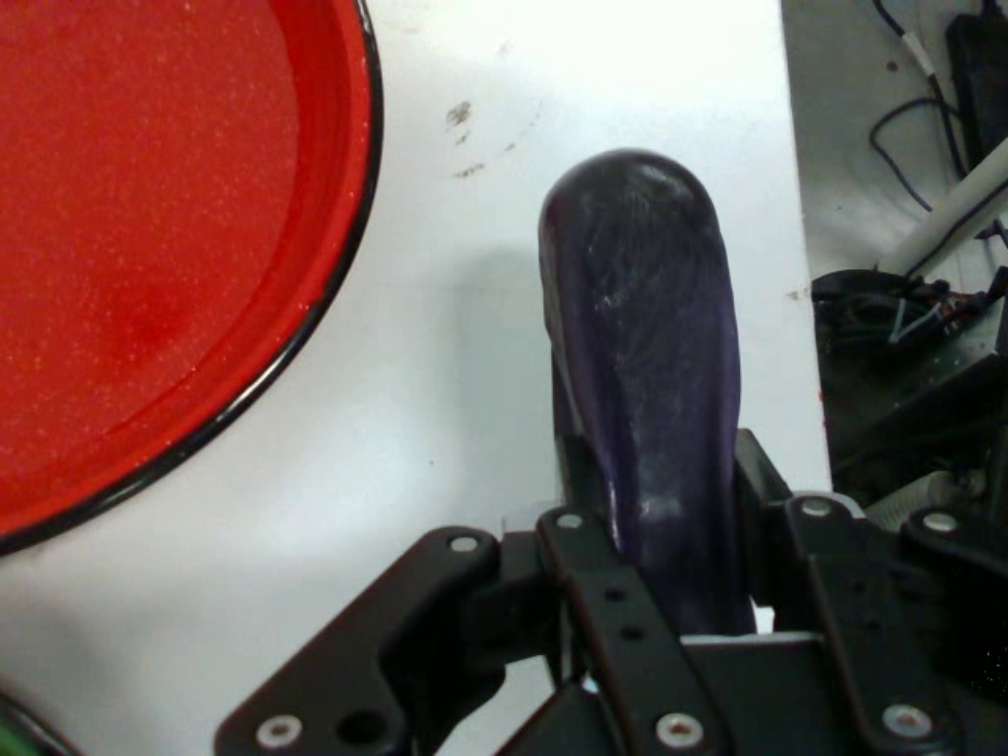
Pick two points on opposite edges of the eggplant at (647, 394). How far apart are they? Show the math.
Real size ~ 3.3 cm
Opposite edges: (567, 404), (739, 384)
Apparent size = sqrt((739 - 567)**2 + (404 - 384)**2) = 173 px
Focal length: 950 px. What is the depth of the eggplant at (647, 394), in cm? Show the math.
Distance from the camera = focal length * real size / apparent size = 950 * 3.3 / 173 = 18.1 cm
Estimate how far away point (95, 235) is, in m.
0.251
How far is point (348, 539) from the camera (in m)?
0.236
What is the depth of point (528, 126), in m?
0.281
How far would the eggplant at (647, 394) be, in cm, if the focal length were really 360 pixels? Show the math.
Distance from the camera = focal length * real size / apparent size = 360 * 3.3 / 173 = 6.9 cm
